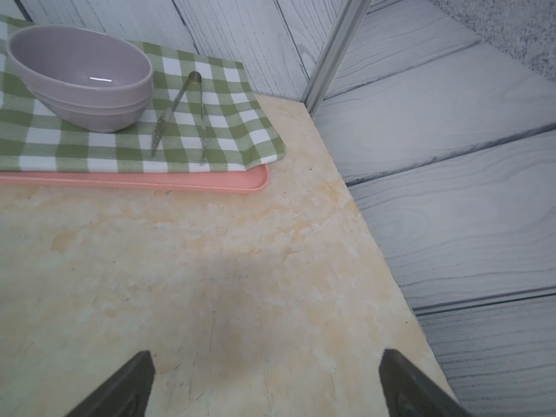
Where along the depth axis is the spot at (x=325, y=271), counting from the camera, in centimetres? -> About 27.2 centimetres.
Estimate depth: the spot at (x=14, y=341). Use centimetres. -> About 14.5 centimetres.
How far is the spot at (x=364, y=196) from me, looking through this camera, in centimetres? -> About 43.3 centimetres.
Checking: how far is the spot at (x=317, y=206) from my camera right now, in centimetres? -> About 32.9 centimetres.
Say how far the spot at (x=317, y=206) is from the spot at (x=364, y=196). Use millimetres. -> About 148 millimetres.
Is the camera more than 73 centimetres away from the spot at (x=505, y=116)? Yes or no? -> No.
